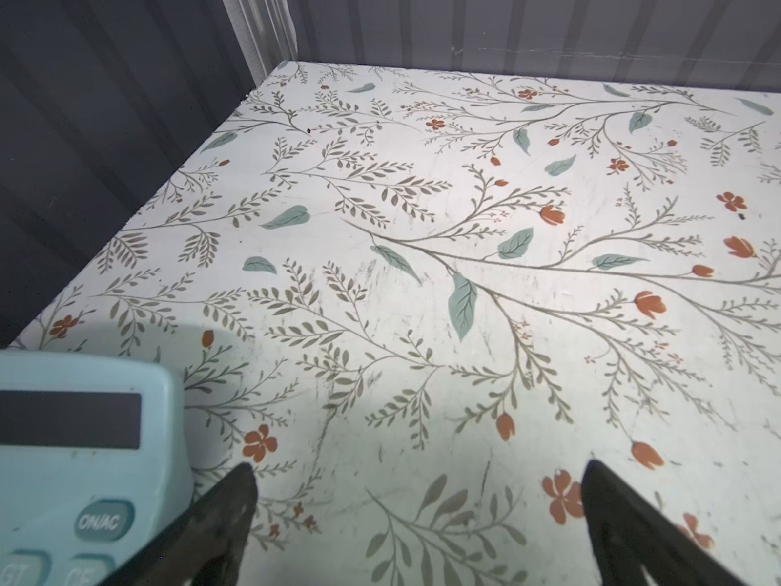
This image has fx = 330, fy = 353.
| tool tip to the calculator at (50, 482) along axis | 1.4 centimetres. |
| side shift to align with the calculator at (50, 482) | Left: 12.6 centimetres. |
